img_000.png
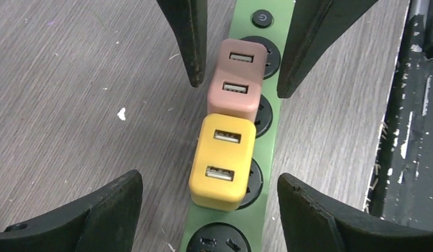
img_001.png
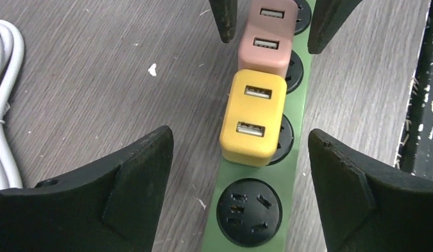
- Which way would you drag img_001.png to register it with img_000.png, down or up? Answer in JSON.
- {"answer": "down"}
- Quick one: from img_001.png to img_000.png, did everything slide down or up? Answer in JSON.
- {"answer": "down"}
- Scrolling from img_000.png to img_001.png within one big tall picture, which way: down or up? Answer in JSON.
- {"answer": "down"}
